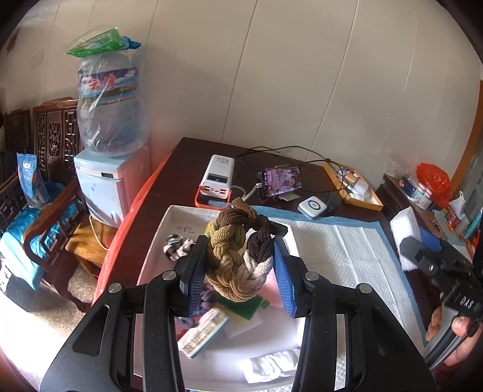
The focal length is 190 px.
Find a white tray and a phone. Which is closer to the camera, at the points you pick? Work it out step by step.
White tray: pixel (274, 331), depth ≈ 23.2 cm
Phone: pixel (280, 180), depth ≈ 50.0 cm
Compare the depths: 23.2 < 50.0
Closer: white tray
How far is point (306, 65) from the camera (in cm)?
55.5
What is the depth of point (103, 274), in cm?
24.7
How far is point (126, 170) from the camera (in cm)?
58.3
